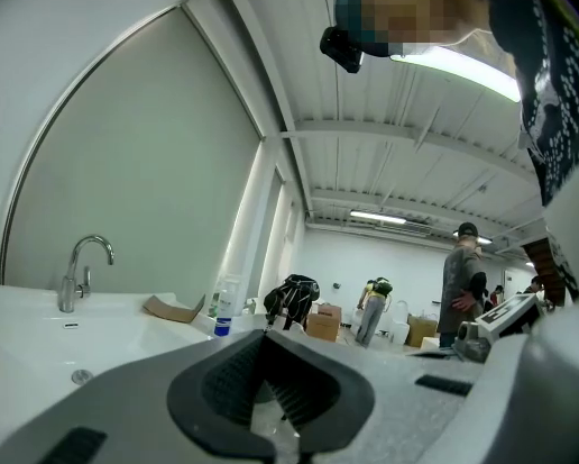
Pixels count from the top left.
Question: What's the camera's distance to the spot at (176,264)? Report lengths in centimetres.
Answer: 96.2 centimetres

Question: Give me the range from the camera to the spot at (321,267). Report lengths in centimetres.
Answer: 435.9 centimetres

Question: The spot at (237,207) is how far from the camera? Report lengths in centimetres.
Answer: 165.3 centimetres

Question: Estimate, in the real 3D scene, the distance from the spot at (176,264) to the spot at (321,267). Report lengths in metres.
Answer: 3.820 metres

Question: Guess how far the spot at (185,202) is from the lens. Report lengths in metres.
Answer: 0.985 metres

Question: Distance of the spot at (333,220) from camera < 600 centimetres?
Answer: Yes

